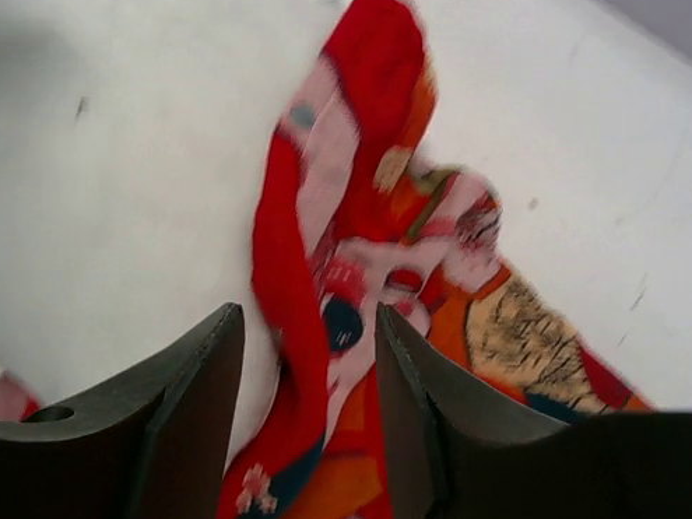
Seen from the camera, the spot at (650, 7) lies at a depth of 506mm.
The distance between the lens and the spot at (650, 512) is 31mm.
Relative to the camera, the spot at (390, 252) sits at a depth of 360mm.
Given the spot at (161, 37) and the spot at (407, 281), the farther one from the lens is the spot at (407, 281).
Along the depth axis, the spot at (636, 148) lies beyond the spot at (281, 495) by 175mm.
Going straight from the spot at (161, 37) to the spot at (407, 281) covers 206mm.
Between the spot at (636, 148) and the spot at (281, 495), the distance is 408mm.
